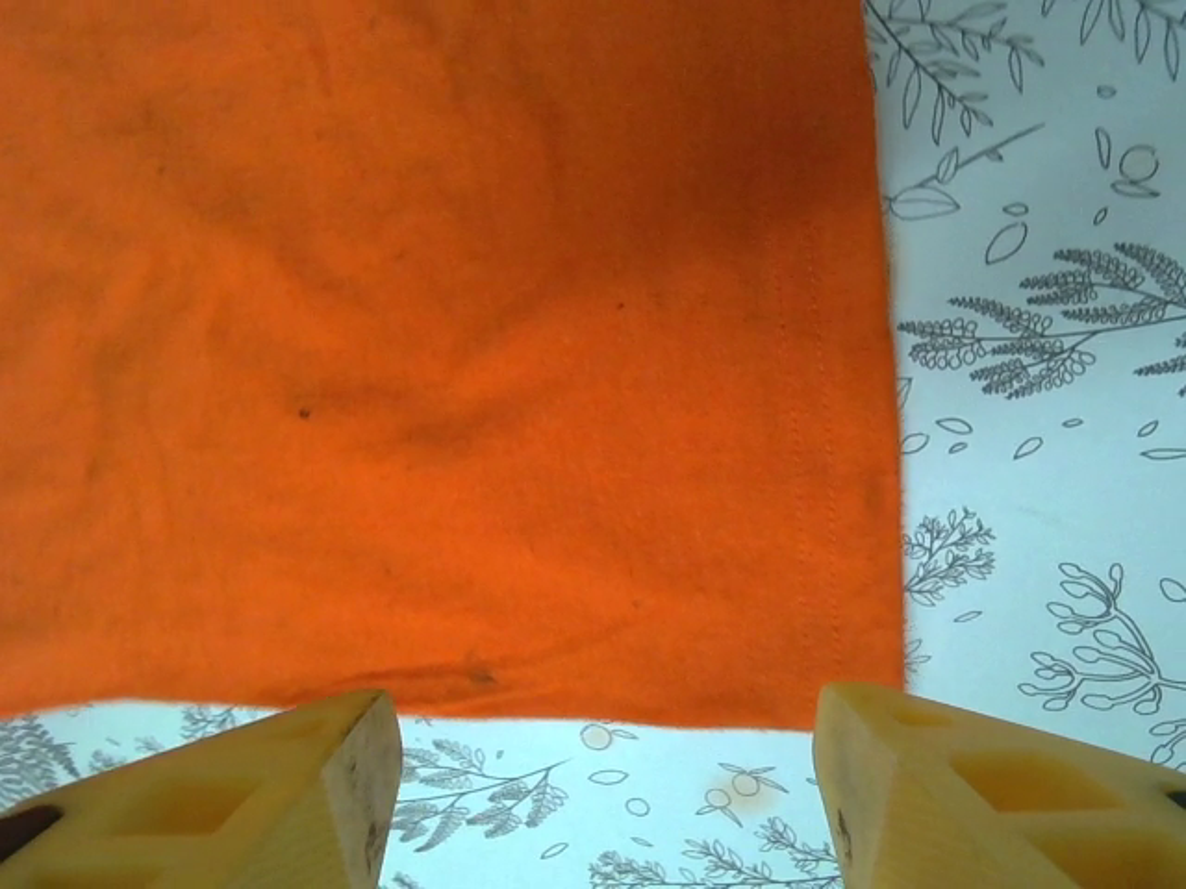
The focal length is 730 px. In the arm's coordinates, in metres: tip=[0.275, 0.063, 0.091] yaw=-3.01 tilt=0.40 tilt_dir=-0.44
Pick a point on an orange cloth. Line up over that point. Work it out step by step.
Orange cloth: pixel (447, 362)
Where the gripper would land: (717, 526)
Offset right in the picture: about -0.066 m
Offset up in the picture: about 0.036 m
Picture right, in the arm's axes = (cos(yaw), sin(yaw)) = (cos(-3.01), sin(-3.01)) = (-0.991, -0.131)
Picture up, in the arm's axes = (-sin(yaw), cos(yaw)) = (0.131, -0.991)
Move = offset right * picture right + offset up * picture up = -0.066 * (-0.991, -0.131) + 0.036 * (0.131, -0.991) = (0.070, -0.027) m
New position = tip + move = (0.275, 0.063) + (0.070, -0.027) = (0.345, 0.036) m
Distance to move = sqrt(0.070^2 + (-0.027)^2) = 0.075 m
Lined up already (within 0.02 m)? 0.075 >= 0.02, so no
